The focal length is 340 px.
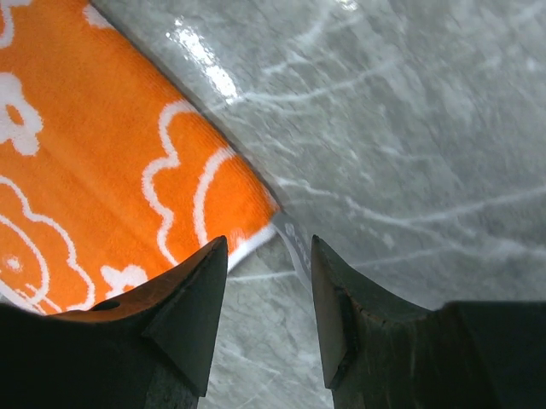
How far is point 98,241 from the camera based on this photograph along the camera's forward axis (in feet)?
0.732

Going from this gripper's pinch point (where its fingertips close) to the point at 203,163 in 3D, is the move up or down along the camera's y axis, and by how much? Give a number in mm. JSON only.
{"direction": "up", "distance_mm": 40}

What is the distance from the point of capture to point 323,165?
17.4 centimetres

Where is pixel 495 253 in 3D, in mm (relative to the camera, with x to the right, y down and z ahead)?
(110, 26, 170)

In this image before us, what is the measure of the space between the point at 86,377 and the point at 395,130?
0.150 metres

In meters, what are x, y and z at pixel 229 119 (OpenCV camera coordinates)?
(-0.027, -0.044, 0.177)

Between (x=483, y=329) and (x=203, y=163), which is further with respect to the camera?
(x=203, y=163)

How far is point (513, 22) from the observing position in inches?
5.19

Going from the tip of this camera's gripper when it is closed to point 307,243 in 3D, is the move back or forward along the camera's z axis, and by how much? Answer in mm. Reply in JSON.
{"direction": "forward", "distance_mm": 45}

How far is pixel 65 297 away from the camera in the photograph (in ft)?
0.839

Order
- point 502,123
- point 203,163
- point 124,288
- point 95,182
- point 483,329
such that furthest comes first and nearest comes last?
point 124,288, point 95,182, point 203,163, point 502,123, point 483,329

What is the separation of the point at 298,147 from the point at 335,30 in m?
0.057

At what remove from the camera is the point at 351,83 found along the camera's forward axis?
0.155m

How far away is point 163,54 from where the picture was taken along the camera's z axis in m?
0.172

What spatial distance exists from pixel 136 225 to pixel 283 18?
0.478 feet

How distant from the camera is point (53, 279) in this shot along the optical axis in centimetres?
25.1

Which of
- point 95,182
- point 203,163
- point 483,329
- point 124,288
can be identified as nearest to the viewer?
point 483,329

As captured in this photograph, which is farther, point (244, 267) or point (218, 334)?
point (218, 334)

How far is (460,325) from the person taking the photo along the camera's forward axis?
0.032m

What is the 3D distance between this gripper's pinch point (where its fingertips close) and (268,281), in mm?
71

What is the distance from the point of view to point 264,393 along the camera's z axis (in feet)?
0.839

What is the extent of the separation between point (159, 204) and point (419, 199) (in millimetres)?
145

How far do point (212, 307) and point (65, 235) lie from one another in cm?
16.9

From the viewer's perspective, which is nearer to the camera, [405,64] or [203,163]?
[405,64]

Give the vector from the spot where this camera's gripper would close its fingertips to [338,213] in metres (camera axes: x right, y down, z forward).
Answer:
(0.037, -0.013, 0.033)

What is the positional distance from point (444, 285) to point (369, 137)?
0.092 m

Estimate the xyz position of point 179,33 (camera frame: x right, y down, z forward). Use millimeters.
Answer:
(-50, -84, 166)
